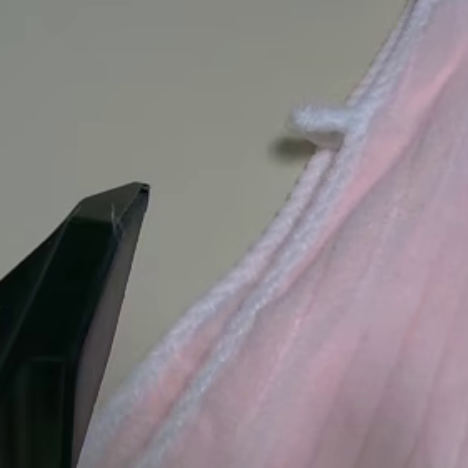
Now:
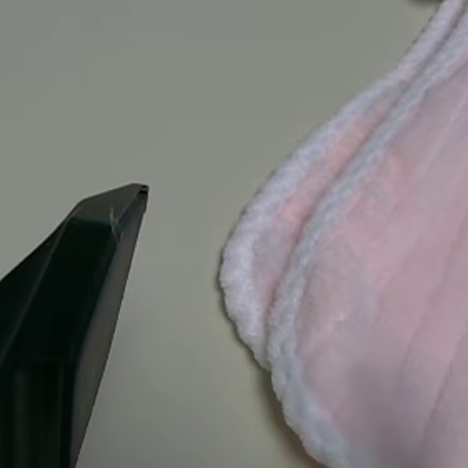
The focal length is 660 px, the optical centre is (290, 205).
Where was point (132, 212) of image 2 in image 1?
on the gripper
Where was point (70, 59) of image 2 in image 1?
out of view
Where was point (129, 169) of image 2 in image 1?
out of view
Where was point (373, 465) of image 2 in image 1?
out of view
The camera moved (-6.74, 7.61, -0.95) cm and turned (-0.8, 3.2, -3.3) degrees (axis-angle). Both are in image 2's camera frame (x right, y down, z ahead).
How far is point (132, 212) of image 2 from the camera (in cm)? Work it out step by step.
Match in image 1: it moves with the camera, so can't triangulate
Depth ≈ 11.6 cm
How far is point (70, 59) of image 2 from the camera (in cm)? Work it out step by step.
Match in image 1: out of view, so can't triangulate
Depth ≈ 27.2 cm
